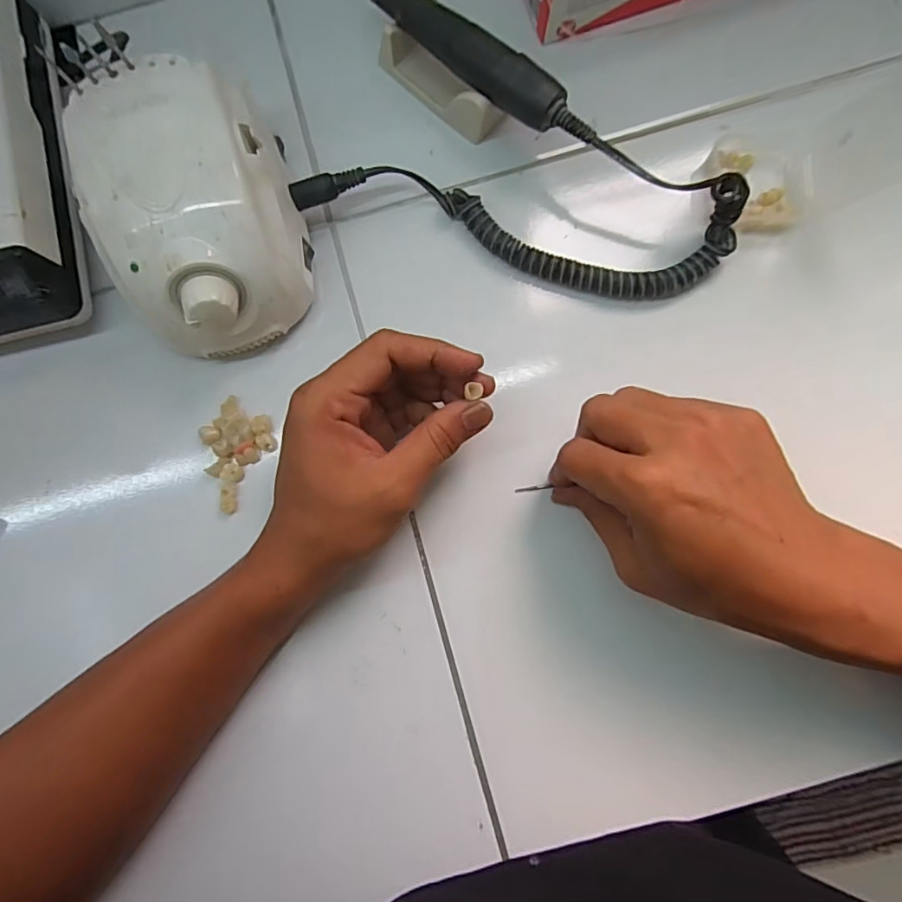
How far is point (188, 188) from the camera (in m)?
0.265
